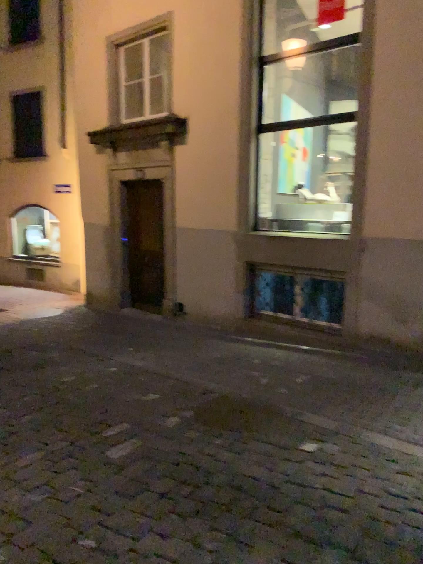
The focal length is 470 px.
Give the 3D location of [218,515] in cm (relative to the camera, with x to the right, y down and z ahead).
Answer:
(4, 119, 232)

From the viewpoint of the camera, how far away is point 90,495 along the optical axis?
2529 mm

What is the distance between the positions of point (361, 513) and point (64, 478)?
165 cm

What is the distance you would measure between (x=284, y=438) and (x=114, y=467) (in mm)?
1160

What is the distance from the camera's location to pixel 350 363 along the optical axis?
15.9 feet

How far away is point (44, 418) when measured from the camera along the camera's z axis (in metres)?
3.64

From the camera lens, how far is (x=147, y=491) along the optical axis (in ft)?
8.42

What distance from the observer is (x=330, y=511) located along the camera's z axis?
2342mm

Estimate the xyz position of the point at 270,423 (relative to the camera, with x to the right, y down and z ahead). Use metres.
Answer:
(0.45, 1.10, 3.50)

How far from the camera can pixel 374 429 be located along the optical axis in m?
3.35

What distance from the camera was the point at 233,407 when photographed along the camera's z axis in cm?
383

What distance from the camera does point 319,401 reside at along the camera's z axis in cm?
391

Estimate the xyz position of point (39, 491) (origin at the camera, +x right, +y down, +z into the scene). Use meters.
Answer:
(-0.94, 1.19, 2.58)

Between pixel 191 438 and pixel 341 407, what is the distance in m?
1.29

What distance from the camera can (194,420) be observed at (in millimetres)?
3570
